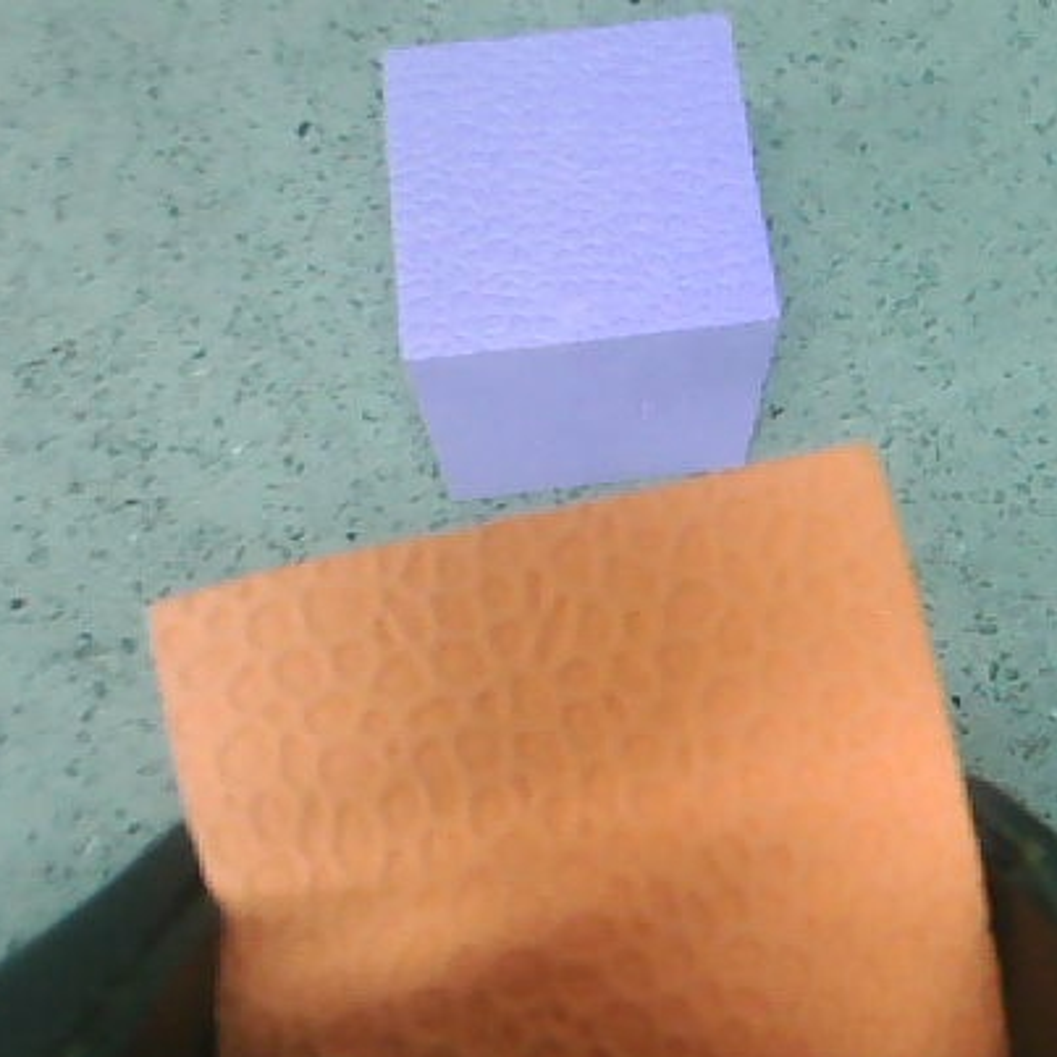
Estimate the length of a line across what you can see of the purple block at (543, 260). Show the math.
Actual span: about 6.0 cm
Endpoints: (396, 277), (763, 236)
Span in pixels = sqrt((763 - 396)^2 + (277 - 236)^2) = 369 px
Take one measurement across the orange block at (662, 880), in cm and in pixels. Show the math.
Actual span: about 5.5 cm
Endpoints: (223, 939), (972, 839)
Span in pixels = sqrt((972 - 223)^2 + (939 - 839)^2) = 756 px
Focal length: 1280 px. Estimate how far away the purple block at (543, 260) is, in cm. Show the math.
Distance from the camera = focal length * actual span / span in pixels = 1280 * 6.0 / 369 = 20.8 cm
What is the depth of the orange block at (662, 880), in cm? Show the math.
Distance from the camera = focal length * actual span / span in pixels = 1280 * 5.5 / 756 = 9.3 cm
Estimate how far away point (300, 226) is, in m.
0.28
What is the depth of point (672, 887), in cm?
9.3
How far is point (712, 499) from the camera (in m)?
0.10
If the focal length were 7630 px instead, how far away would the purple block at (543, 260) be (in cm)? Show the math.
Distance from the camera = focal length * actual span / span in pixels = 7630 * 6.0 / 369 = 124.1 cm
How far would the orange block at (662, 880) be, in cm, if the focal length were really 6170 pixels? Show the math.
Distance from the camera = focal length * actual span / span in pixels = 6170 * 5.5 / 756 = 44.9 cm
